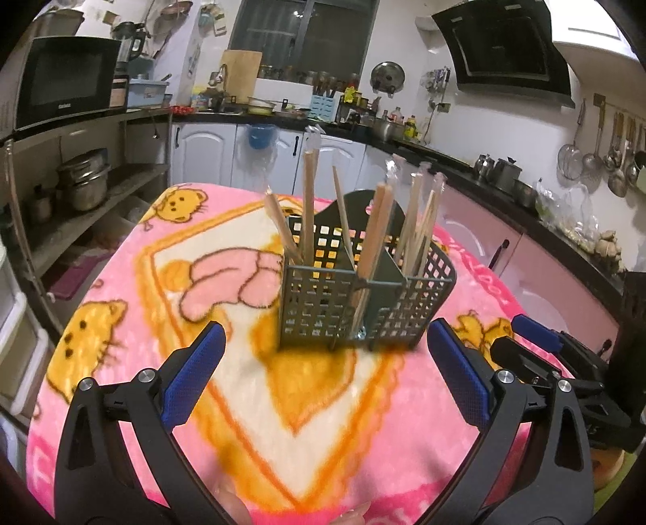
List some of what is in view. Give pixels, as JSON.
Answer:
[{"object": "grey mesh caddy", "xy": [359, 298]}]

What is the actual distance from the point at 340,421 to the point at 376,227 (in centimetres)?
17.7

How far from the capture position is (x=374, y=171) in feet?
4.516

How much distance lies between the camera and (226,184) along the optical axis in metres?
1.472

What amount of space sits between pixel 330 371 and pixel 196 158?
1536 millimetres

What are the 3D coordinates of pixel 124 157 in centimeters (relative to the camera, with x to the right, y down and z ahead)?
(-130.8, -65.7, 115.8)

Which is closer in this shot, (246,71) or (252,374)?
(252,374)

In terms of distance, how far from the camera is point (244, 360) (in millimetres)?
232

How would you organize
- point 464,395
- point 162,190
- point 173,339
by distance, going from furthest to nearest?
point 162,190
point 173,339
point 464,395

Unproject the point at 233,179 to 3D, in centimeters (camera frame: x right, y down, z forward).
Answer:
(-56.9, -49.7, 146.2)

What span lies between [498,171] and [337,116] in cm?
134.9

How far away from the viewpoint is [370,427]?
0.194 metres

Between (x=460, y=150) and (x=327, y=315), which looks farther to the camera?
(x=460, y=150)

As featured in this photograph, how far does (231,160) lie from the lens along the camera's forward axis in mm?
1391

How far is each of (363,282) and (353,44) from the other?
7.515 feet

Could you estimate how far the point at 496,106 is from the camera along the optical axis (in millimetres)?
1001

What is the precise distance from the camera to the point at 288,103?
1.690m

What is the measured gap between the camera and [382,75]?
1.641 meters
